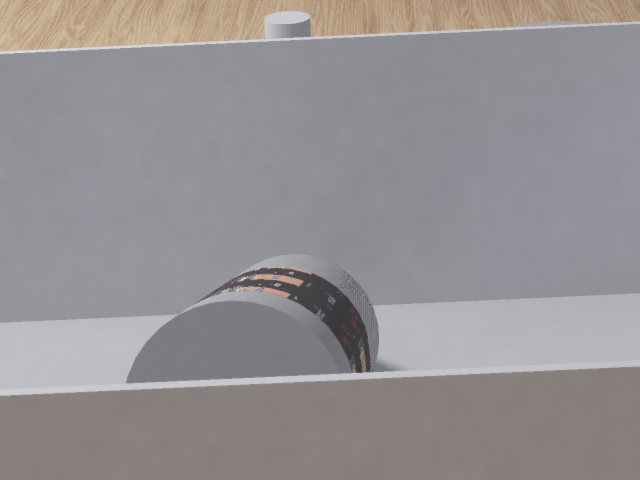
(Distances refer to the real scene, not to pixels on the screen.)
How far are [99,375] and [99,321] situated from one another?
0.224ft

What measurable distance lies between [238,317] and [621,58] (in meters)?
0.38

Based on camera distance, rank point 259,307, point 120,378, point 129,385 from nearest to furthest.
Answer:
point 129,385 < point 259,307 < point 120,378

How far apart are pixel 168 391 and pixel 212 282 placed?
1.383 ft

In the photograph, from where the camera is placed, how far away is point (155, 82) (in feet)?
3.06

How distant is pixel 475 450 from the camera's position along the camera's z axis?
574 millimetres

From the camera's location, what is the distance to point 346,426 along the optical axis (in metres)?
0.57

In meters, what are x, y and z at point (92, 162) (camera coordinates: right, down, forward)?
(-0.131, -0.045, 0.952)

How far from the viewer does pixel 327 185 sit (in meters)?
0.96

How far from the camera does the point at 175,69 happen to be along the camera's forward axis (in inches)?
36.61

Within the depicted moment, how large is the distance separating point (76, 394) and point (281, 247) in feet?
1.38

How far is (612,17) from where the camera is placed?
1.52 metres

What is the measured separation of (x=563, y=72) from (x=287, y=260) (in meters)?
0.22

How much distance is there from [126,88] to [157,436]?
398 millimetres

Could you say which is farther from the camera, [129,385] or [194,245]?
[194,245]

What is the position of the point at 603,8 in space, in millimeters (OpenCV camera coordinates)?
(266, -217, 1552)

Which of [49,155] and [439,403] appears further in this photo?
[49,155]

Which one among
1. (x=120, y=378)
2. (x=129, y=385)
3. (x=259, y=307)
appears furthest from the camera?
(x=120, y=378)

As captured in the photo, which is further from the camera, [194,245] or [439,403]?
[194,245]

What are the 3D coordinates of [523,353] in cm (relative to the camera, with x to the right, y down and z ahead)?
(11.4, 6.4, 92.7)

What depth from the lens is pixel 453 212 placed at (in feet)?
3.17

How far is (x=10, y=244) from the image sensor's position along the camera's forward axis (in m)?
0.97

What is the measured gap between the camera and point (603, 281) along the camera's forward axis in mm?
987
